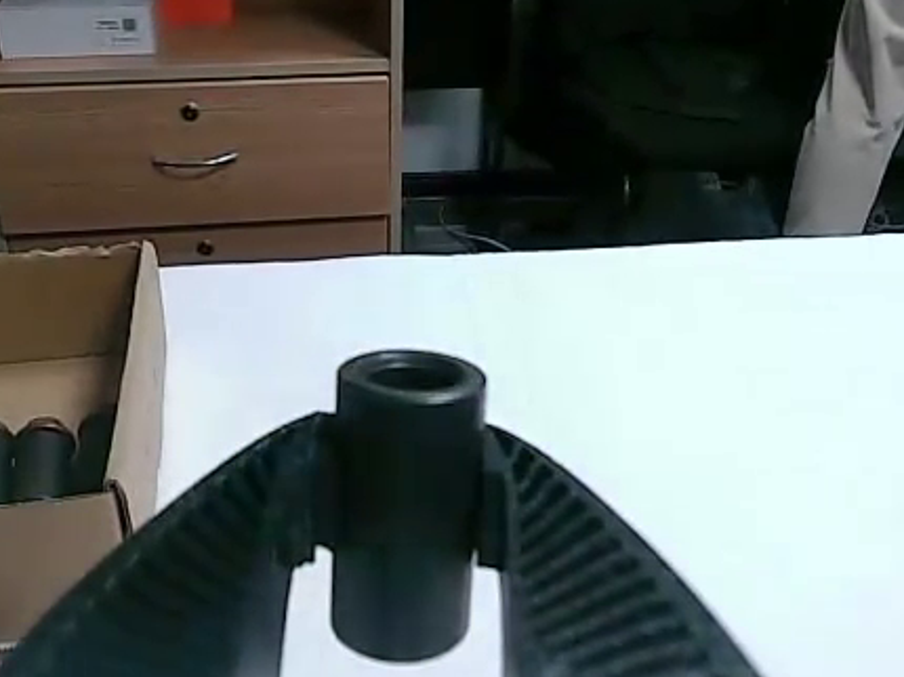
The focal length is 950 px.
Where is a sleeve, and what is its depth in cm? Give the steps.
Location: (408, 436)
Opposite edges: (342, 504), (481, 507)
Apparent size = √((481 - 342)² + (507 - 504)²) = 139 px
Real size ≈ 1.9 cm
Distance from the camera = focal length · real size / apparent size = 950 · 1.9 / 139 = 13.0 cm
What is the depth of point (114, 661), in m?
0.085
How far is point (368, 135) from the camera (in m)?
0.989
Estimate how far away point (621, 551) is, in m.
0.104
